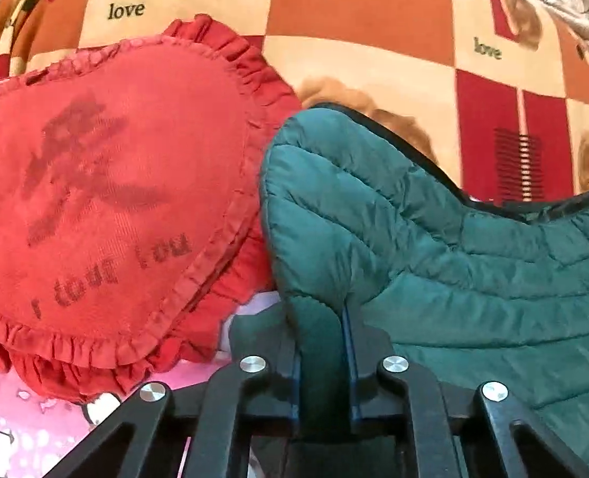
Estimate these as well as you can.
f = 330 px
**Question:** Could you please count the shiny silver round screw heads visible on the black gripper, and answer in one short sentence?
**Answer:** There are four shiny silver screw heads visible on the gripper.

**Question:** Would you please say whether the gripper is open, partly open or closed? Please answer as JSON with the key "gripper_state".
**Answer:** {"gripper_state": "partly open"}

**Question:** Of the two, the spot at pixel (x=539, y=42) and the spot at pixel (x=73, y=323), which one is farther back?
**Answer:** My answer is the spot at pixel (x=539, y=42).

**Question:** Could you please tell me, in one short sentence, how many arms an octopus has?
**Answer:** An octopus has eight arms.

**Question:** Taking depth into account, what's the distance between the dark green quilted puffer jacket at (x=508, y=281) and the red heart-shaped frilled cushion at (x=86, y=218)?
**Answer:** ~298 millimetres

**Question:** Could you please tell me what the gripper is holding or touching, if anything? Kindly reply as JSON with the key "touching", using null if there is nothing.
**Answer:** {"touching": "dark green quilted fabric with black trim"}

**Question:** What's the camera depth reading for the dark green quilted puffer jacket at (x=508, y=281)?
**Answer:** That's 182 millimetres.

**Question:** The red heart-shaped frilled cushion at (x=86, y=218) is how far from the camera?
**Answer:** Looks like 203 millimetres.

